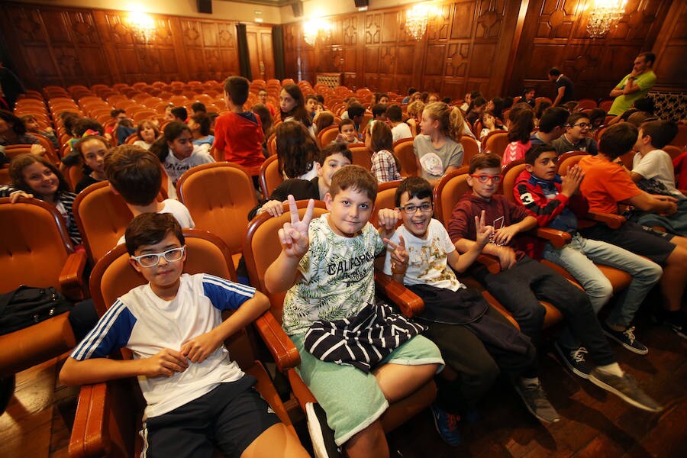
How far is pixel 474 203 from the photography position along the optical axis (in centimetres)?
196

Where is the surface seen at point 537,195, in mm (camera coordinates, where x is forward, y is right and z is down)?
(2154, 1389, -237)

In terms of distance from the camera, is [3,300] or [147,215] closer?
[147,215]

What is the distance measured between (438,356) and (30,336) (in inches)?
78.9

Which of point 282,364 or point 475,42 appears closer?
point 282,364

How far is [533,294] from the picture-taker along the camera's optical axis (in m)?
1.69

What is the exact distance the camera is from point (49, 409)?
1729mm

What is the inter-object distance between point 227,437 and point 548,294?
1781 millimetres

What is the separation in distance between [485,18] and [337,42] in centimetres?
664

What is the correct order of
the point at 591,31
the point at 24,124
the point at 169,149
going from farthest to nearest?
the point at 591,31 → the point at 24,124 → the point at 169,149

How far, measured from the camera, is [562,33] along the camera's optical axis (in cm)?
755

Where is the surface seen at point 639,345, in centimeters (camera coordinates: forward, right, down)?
(210, 206, 81)

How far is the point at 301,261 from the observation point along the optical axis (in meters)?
1.32

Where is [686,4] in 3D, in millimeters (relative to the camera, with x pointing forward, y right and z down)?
(6023, 6858, -4493)

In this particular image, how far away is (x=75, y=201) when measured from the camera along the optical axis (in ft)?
5.90

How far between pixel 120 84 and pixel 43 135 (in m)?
8.57

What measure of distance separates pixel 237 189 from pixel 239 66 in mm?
15087

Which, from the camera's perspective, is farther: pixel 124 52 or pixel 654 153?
pixel 124 52

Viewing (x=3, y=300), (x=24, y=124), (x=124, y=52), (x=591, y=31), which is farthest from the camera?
(x=124, y=52)

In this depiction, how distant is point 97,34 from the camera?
11156 mm

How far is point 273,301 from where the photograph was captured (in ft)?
5.22

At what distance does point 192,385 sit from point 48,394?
141 cm

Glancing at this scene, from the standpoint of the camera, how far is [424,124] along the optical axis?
9.64 ft
